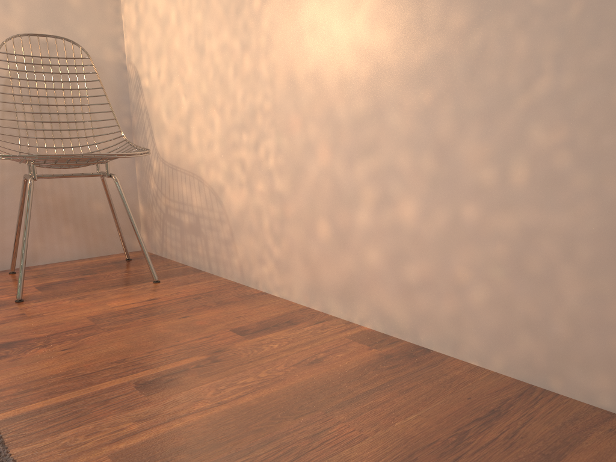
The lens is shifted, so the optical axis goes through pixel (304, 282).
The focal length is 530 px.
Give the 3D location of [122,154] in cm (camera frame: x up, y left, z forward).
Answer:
(43, 61, 180)

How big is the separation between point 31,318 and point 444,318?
1175mm

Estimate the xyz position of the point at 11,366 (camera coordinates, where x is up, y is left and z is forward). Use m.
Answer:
(-0.19, 0.68, 1.23)

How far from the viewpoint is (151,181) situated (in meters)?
2.33

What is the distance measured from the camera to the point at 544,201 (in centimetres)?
103

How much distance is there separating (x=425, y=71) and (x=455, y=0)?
149 millimetres

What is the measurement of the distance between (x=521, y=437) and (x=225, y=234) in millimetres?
1296

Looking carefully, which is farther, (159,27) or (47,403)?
(159,27)

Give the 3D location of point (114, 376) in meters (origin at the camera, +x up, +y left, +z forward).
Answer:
(-0.21, 0.42, 1.18)

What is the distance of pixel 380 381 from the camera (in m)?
1.14

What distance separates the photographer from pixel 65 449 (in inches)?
35.3

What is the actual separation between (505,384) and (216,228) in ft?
4.00

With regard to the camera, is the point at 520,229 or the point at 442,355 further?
the point at 442,355

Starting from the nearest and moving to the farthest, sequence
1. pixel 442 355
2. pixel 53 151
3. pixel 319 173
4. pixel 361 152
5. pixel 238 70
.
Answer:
1. pixel 442 355
2. pixel 361 152
3. pixel 319 173
4. pixel 238 70
5. pixel 53 151

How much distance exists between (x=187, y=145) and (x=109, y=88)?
1.82 feet

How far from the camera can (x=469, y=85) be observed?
3.63 ft

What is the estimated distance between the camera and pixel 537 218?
105 centimetres

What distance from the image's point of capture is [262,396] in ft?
3.53

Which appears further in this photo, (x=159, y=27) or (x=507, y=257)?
(x=159, y=27)

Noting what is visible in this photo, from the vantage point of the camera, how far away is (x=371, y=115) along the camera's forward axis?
1.32 m

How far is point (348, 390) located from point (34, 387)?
663 millimetres

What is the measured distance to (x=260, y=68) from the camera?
1620mm

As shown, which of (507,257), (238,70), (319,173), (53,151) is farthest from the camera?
(53,151)
